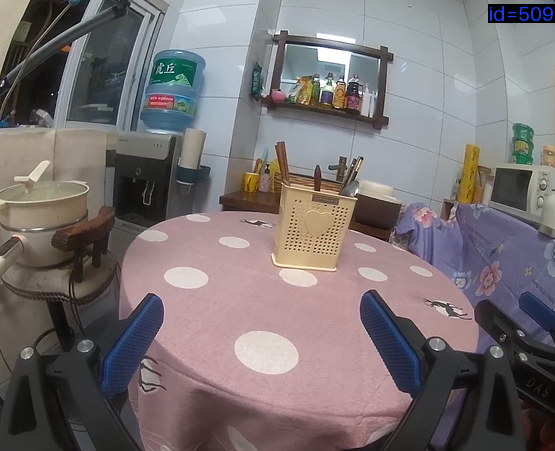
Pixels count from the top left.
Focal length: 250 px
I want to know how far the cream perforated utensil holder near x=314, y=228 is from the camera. 45.7 cm.
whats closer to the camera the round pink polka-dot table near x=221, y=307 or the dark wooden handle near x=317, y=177 The round pink polka-dot table.
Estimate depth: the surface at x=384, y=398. 18.8 cm.
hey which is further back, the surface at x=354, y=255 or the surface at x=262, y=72 The surface at x=262, y=72.
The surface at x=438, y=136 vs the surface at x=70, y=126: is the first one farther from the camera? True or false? True.
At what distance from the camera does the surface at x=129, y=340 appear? 7.1 cm.
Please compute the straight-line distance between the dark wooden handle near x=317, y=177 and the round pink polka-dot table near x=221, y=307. 31.6 cm.
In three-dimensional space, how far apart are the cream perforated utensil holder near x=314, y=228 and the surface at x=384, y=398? 32.2 cm.
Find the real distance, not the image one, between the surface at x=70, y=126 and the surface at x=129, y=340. 107.9 cm.
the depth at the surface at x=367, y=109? 125.1 cm.
